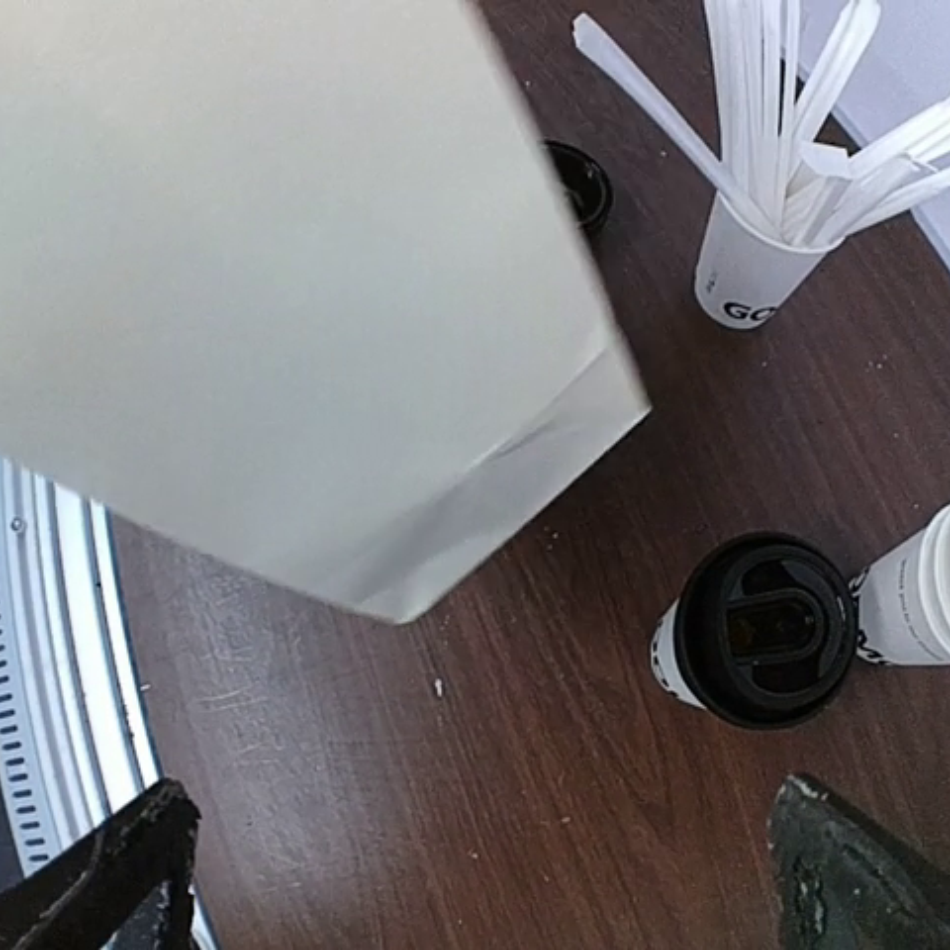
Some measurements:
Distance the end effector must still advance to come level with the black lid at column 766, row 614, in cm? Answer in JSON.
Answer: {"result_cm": 15.2}
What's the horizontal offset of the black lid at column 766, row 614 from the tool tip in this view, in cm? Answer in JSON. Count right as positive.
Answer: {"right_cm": 12.0}
